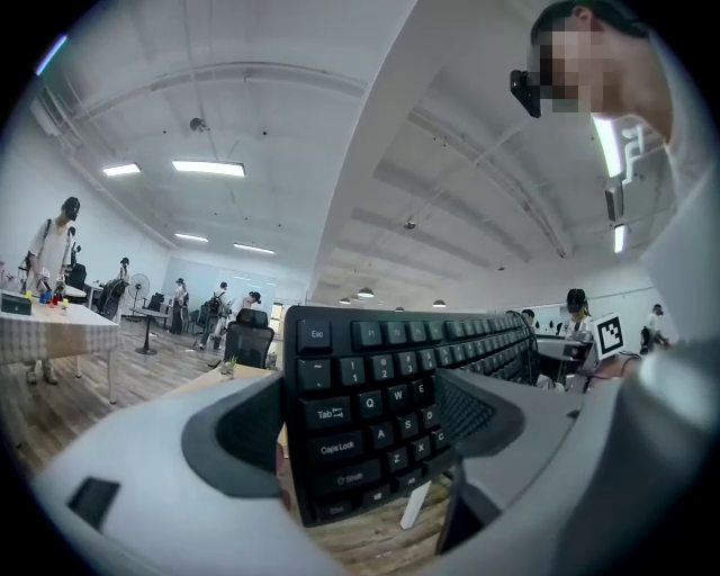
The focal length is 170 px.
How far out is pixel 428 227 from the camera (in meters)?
3.856

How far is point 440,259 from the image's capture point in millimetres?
5143

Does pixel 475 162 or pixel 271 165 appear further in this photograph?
pixel 271 165

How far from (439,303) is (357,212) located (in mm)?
4232

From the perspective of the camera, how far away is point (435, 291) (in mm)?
7371

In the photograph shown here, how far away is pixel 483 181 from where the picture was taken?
6.859 feet

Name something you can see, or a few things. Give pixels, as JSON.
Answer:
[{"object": "keyboard", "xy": [377, 399]}]

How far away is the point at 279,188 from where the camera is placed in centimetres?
307.4

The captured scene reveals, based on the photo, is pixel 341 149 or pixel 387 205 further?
pixel 387 205

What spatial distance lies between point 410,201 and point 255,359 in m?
3.630

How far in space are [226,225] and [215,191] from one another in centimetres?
169.0

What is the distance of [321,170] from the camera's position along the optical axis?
2.613 meters

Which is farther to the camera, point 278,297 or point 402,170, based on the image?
point 278,297

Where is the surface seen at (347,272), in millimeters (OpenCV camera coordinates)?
(-527, -664, 6868)

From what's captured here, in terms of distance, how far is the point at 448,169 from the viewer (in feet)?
6.854

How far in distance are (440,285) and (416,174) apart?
18.497ft

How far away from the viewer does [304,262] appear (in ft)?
19.847

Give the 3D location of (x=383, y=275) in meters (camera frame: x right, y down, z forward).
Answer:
(0.917, -0.556, 6.658)
